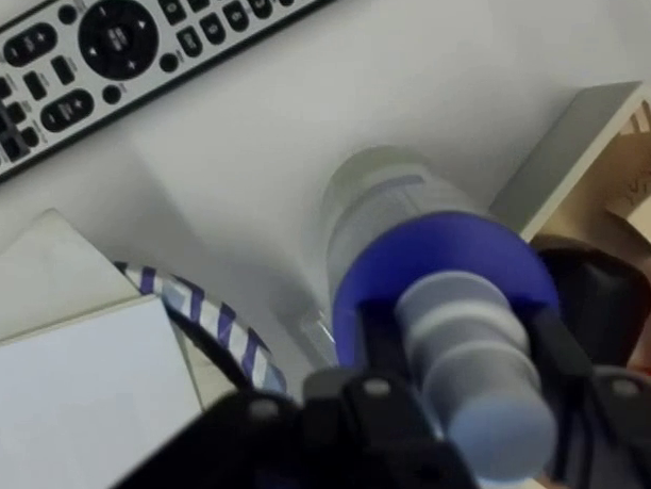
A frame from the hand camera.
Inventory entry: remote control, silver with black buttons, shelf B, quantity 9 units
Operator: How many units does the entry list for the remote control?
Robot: 9 units
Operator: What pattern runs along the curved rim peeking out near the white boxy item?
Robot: Blue and white stripes
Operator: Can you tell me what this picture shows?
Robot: A dark gripper is at a whitish object with a blue collar and a ridged, rounded end, above a pale surface that also holds a remote control, a white boxy item, a striped curved item and an open box-like item.
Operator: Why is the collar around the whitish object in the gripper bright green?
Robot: It isn't green; it's blue.
Operator: Estimate how far from the lens the spot at (285, 234) is. No need to be exact. Answer in a sentence.
Robot: The distance from the camera to the spot at (285, 234) is 323 mm.
